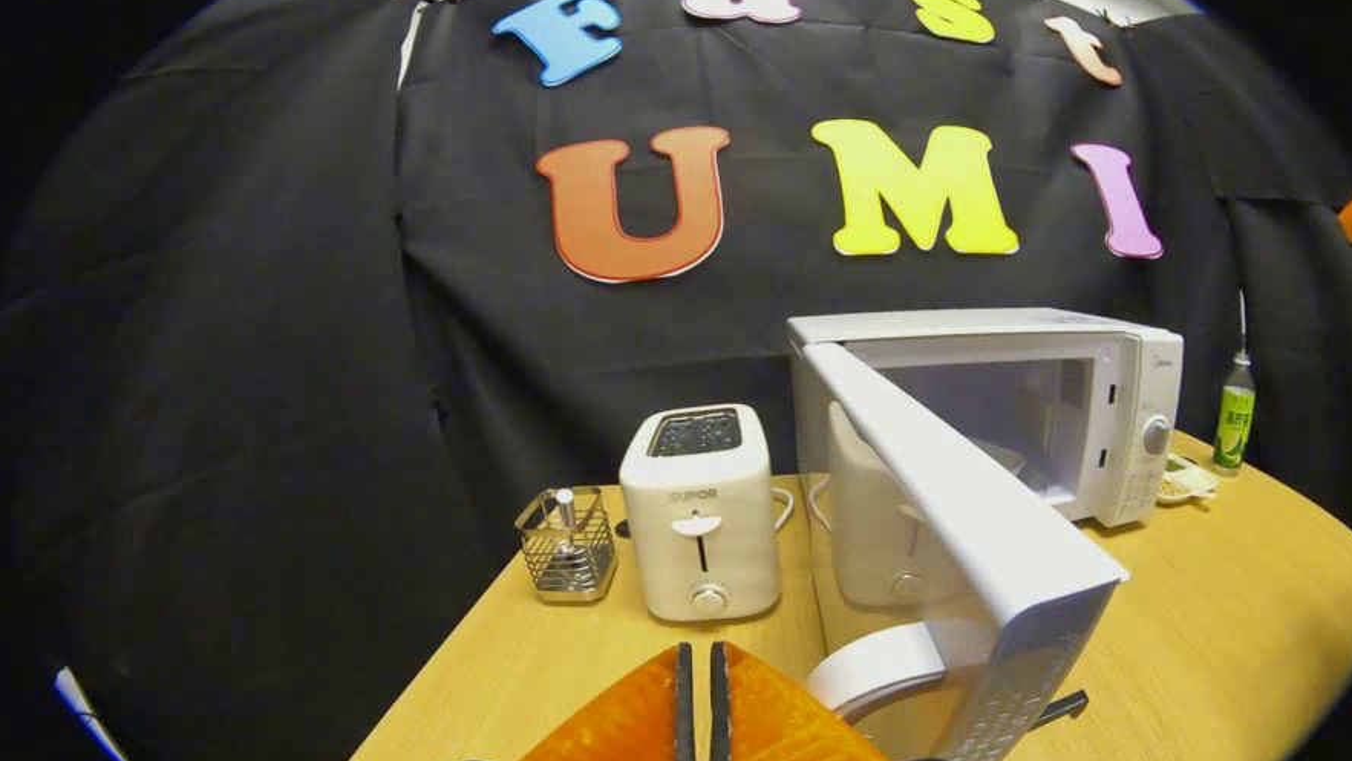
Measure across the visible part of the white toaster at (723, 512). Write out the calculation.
True size ≈ 11.1 cm
Edge pixels: (627, 526), (775, 505)
Size in pixels = √((775 - 627)² + (526 - 505)²) = 149 px
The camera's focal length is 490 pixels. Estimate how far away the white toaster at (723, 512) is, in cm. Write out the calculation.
Depth = focal length × true size / size in pixels = 490 × 11.1 / 149 = 36.5 cm
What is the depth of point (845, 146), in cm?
61.0
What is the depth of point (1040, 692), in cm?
8.6
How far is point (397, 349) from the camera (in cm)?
59.2
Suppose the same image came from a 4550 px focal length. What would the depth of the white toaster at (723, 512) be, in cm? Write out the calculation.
Depth = focal length × true size / size in pixels = 4550 × 11.1 / 149 = 339.0 cm
